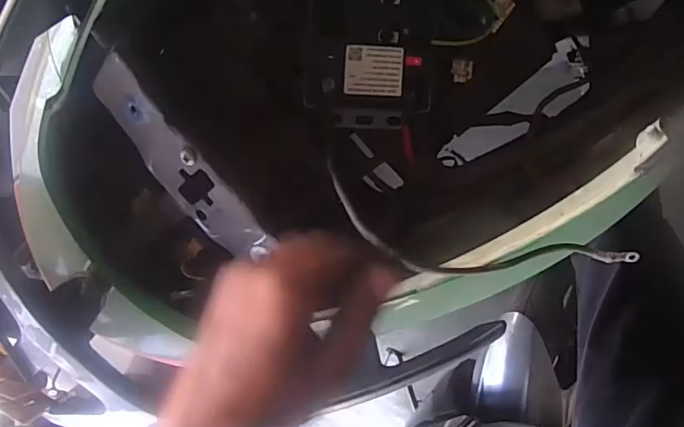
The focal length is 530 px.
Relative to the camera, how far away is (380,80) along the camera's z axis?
35.2 cm

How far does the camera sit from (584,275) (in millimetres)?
623

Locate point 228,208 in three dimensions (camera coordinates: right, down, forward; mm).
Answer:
(-76, -3, 348)

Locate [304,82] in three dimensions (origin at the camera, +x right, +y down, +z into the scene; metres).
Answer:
(-0.029, -0.095, 0.377)

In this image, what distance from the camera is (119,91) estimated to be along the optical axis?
32.5 centimetres

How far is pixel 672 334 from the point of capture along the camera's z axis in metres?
0.48

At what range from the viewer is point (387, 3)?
0.36 m

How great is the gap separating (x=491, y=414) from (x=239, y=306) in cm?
86.6

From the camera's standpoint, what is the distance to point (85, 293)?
1.321ft

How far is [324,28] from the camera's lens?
1.183 ft

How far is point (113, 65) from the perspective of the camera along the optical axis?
31.5 cm

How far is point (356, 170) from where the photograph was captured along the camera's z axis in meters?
0.44

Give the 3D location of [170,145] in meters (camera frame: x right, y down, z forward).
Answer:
(-0.115, -0.043, 0.334)
